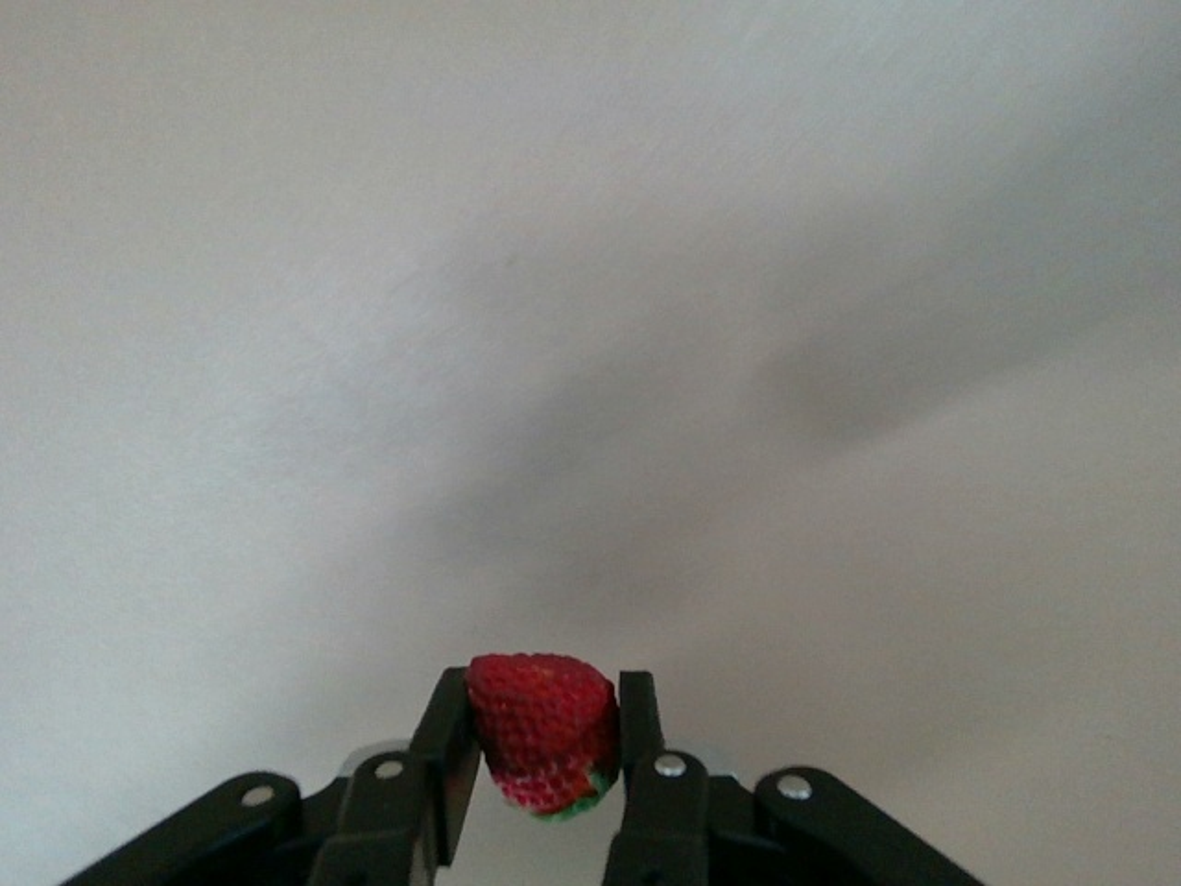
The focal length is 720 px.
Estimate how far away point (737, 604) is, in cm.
27.5
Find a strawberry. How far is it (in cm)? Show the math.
Position in the image: (547, 711)
Edge pixels: (542, 654), (542, 816)
Size in pixels = 816 - 654 = 162 px
Physical size ≈ 3.2 cm
Distance from the camera = focal length × physical size / size in pixels = 720 × 3.2 / 162 = 14.2 cm
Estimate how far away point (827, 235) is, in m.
0.216
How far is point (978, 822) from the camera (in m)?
0.297
